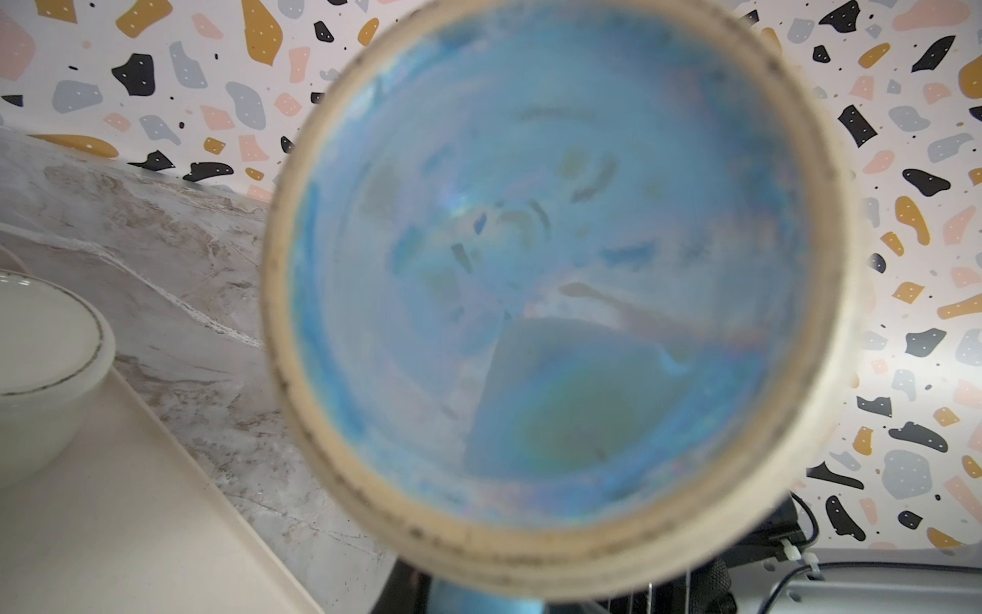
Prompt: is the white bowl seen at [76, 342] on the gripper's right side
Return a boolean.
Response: False

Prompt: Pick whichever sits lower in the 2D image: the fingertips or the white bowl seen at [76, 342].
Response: The fingertips.

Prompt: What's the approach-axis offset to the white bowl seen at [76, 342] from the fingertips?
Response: 0.091 meters.

